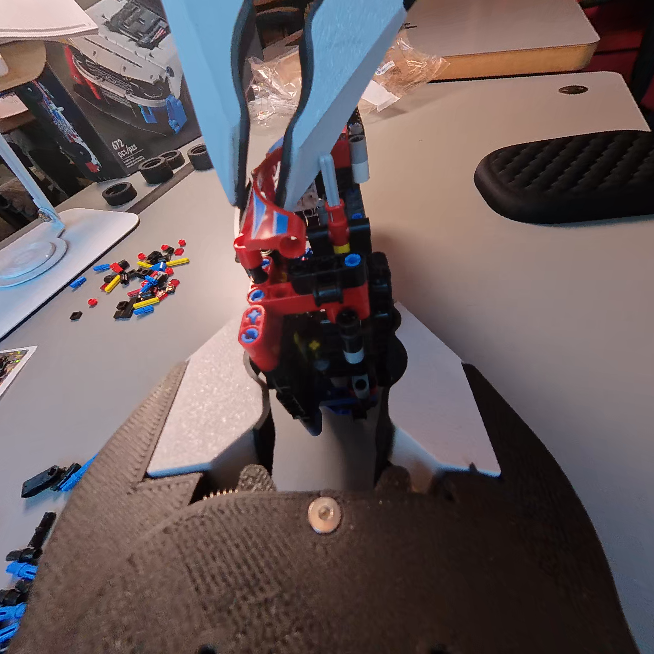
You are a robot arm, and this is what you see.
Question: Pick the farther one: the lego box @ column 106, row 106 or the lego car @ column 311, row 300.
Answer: The lego box

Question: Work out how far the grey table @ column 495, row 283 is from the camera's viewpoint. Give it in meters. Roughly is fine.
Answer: About 0.22 meters

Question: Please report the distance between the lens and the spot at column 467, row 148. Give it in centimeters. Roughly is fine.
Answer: About 35 centimeters

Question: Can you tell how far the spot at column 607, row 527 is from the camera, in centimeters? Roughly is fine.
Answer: About 13 centimeters

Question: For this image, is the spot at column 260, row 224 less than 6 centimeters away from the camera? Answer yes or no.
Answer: No

